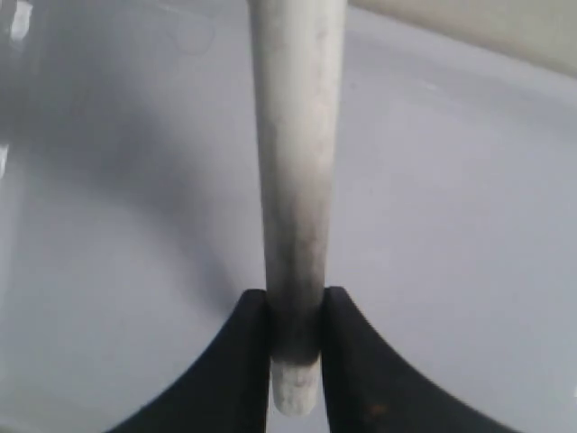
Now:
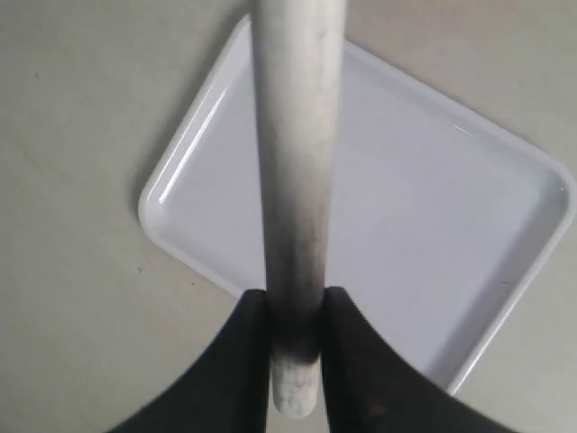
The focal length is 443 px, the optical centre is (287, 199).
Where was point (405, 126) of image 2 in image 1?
[390, 126]
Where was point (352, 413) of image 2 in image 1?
on the gripper
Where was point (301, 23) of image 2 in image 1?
moved
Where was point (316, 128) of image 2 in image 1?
moved
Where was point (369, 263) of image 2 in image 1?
hidden
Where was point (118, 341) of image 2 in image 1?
out of view
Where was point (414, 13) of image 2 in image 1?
out of view
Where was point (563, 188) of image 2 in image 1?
out of view
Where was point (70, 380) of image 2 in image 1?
out of view
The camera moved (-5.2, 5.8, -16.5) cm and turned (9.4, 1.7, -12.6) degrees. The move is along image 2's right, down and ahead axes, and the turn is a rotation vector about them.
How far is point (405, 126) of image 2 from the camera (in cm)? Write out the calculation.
Match in image 1: (390, 126)
Lens distortion: small
Corrected for the turn = (390, 126) rotated by (-9.4, -1.7, 12.6) degrees = (381, 221)
Disparity in y = 221 − 126 = 95 px
Pixels from centre = 221 − 199 = 22 px
Depth = (focal length × move down − pixels from centre × move ahead) / disparity = (443 × 5.8 − 22 × (-16.5)) / 95 = (2569.4 − (-363)) / 95 = 2932.4 / 95 = 30.9 cm
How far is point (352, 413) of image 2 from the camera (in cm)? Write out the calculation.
Match in image 1: it moves with the camera, so can't triangulate
Depth ≈ 7.1 cm
